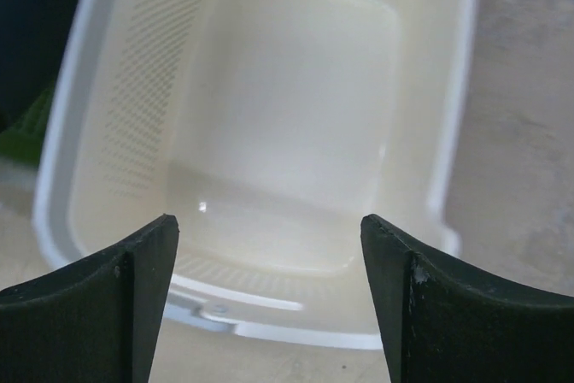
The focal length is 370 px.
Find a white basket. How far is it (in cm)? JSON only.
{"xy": [256, 111], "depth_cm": 43.7}
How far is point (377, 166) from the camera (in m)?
0.425
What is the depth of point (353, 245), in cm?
41.5
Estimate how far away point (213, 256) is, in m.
0.420
